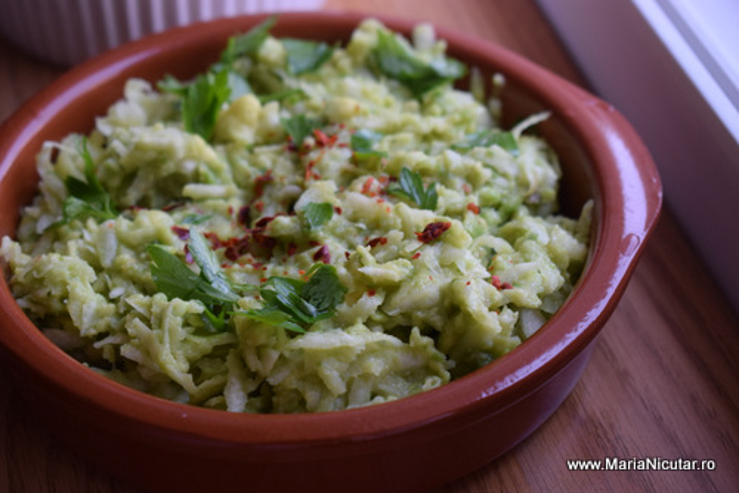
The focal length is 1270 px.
> How far away from the viewer does the green herb garnish at (195, 282) sit?
A: 0.21 m
B: 0.42 m
C: 0.30 m
C
> From the green herb garnish at (195, 282), how far is pixel (708, 12)?
A: 0.62 m
B: 0.33 m
C: 0.17 m
D: 1.17 m
C
> Would pixel (736, 142) be farther from the viewpoint than pixel (432, 399)?
A: Yes
B: No
A
> camera to pixel (325, 74) distance pls
A: 0.19 m
B: 0.37 m
B
> Check whether the distance from the camera to pixel (708, 12) is below 0.25 m.
A: Yes
B: No
B
> Tell me how far it is between pixel (736, 142) and pixel (432, 399).
A: 0.39 m
B: 0.22 m
C: 0.07 m
D: 0.12 m
D
